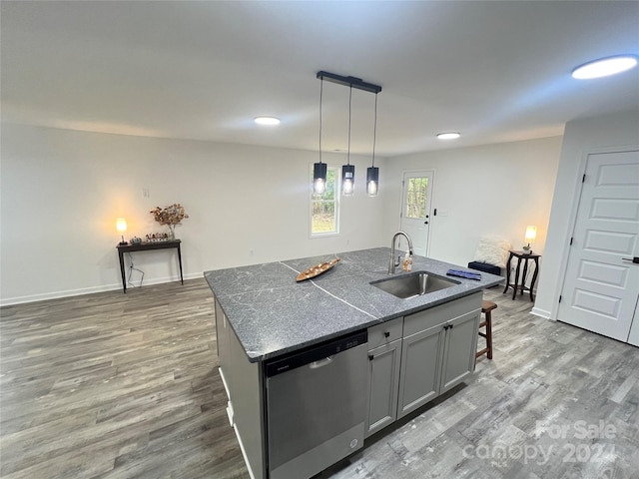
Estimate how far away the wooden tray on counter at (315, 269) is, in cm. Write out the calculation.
Opposite edges: (295, 280), (340, 260)
True span ≈ 40.4 cm
Apparent span = √((340 − 295)² + (280 − 260)²) = 49 px
Focal length ≈ 270 px
Distance = focal length × true span / apparent span = 270 × 40.4 / 49 = 222.6 cm
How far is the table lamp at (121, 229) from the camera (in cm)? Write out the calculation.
Opposite edges: (121, 218), (121, 243)
True span ≈ 36.5 cm
Apparent span = 243 − 218 = 25 px
Distance = focal length × true span / apparent span = 270 × 36.5 / 25 = 394.2 cm
